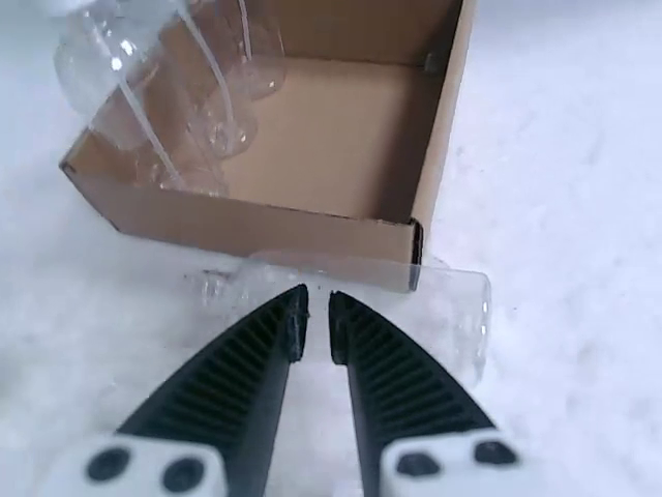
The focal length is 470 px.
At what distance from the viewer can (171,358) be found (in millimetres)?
210

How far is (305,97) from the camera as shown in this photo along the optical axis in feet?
1.017

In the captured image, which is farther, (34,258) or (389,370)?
(34,258)

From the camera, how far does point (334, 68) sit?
32.3 centimetres

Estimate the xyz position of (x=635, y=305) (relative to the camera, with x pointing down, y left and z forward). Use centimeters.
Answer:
(2.5, -12.9, 20.4)

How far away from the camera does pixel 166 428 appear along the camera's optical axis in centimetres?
8.5

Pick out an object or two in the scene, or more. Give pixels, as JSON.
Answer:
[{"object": "clear bottle", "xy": [444, 311]}, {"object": "cardboard box", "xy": [259, 222]}]

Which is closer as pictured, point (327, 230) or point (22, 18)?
point (327, 230)

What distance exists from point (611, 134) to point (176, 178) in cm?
24.6

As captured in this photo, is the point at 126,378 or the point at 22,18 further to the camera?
the point at 22,18

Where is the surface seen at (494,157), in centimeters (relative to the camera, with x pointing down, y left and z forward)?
(-5.2, -8.9, 26.7)

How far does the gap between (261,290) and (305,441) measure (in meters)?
0.071

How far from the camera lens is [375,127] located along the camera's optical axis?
0.287 m

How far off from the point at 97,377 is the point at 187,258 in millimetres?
70

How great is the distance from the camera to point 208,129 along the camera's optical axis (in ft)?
0.908

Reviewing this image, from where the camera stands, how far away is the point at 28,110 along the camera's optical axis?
34.8 centimetres

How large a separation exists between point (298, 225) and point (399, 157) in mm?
101

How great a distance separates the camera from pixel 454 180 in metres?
0.259
